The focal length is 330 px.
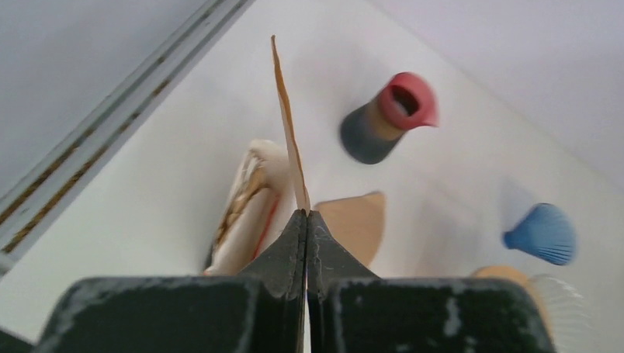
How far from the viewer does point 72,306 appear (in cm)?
3.2

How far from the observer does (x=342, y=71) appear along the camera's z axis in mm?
561

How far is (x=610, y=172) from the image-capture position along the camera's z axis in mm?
724

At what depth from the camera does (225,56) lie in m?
0.491

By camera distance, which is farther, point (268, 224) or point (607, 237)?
point (607, 237)

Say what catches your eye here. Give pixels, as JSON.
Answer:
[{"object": "brown coffee filter", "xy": [289, 121]}]

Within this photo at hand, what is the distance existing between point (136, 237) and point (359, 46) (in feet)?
1.529

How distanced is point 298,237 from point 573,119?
777 mm

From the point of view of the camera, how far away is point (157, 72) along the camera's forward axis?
47.1cm

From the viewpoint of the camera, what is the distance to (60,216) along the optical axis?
357 mm

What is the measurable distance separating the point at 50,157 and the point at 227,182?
0.723 feet

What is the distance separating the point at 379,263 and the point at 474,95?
410mm

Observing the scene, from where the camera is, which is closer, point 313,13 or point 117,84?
point 117,84

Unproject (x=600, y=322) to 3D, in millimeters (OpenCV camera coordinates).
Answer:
(512, 259, 590)

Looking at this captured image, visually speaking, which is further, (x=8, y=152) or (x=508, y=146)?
(x=508, y=146)

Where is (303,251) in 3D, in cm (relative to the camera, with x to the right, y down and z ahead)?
(-0.3, 2.2, 9.7)

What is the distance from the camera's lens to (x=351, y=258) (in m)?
0.091

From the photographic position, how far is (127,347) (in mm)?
30
